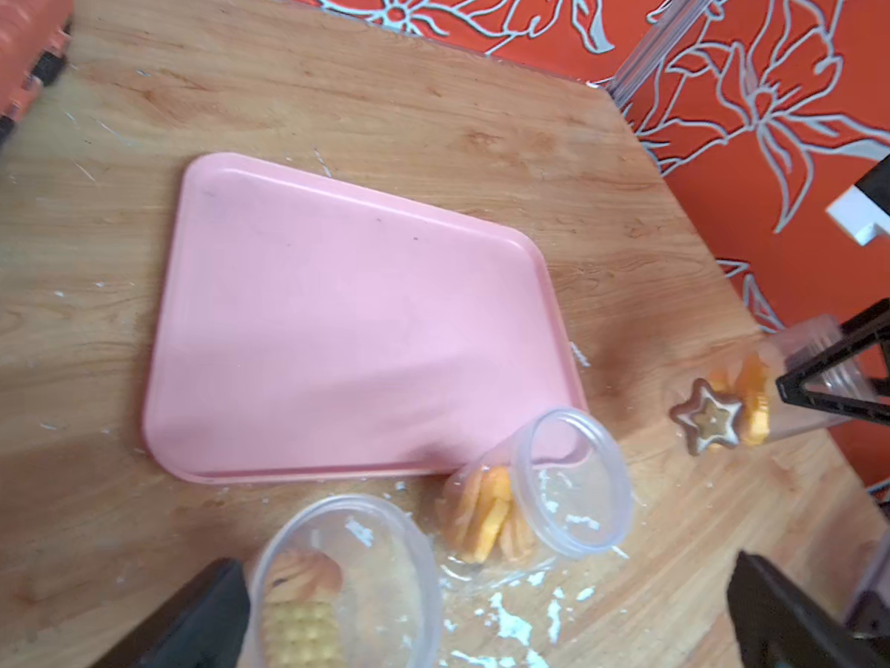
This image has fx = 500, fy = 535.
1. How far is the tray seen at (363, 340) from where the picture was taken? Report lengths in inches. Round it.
Maybe 14 in.
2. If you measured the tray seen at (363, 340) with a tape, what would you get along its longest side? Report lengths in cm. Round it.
Roughly 32 cm at its longest.
